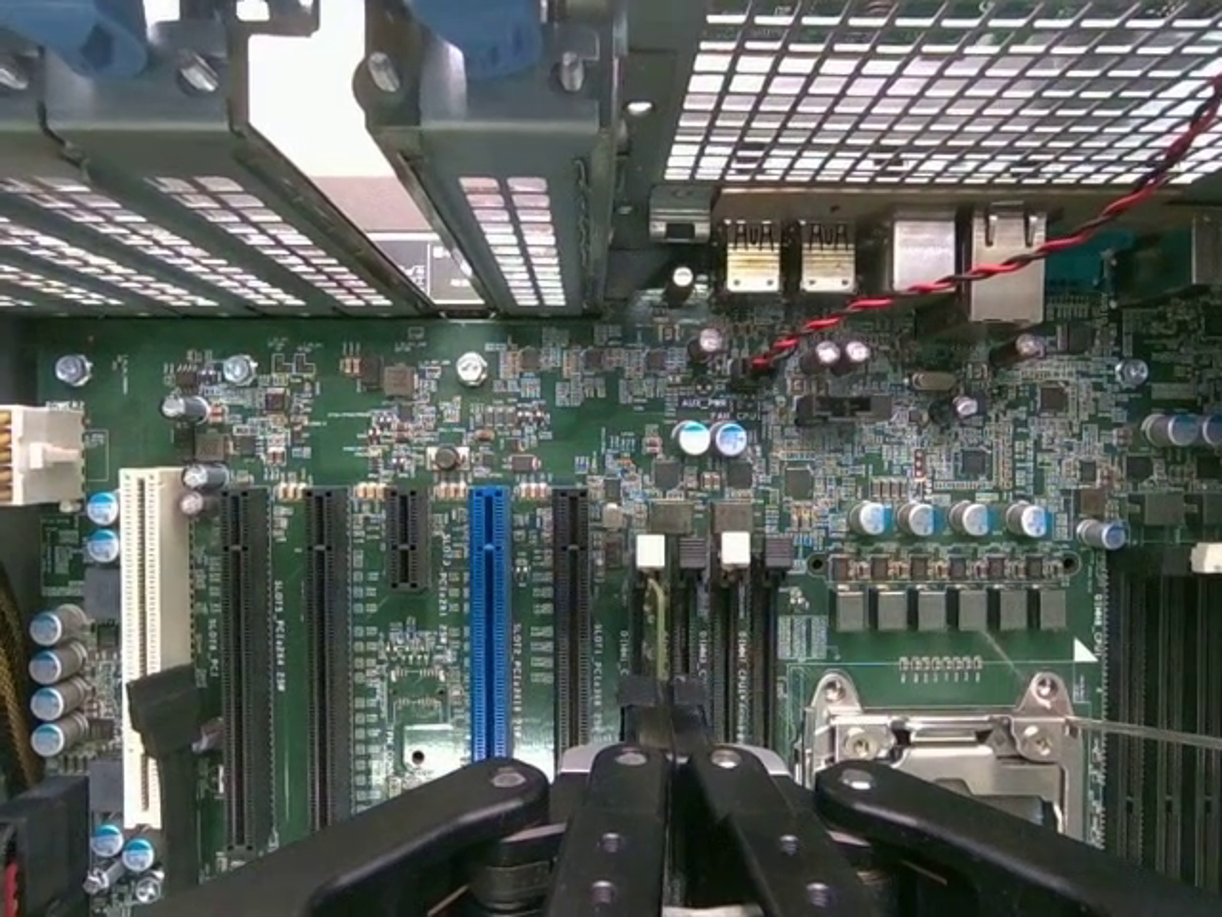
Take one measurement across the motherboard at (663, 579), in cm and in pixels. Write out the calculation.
Actual size ≈ 27.3 cm
Opposite edges: (47, 602), (1108, 564)
Apparent size = √((1108 - 47)² + (602 - 564)²) = 1062 px
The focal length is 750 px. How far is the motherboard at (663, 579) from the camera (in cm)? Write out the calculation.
Distance from the camera = focal length × actual size / apparent size = 750 × 27.3 / 1062 = 19.3 cm
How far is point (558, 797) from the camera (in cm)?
10.2
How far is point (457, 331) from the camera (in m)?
0.191
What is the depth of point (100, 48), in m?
0.076
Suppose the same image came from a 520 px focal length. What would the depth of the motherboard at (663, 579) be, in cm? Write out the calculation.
Distance from the camera = focal length × actual size / apparent size = 520 × 27.3 / 1062 = 13.4 cm
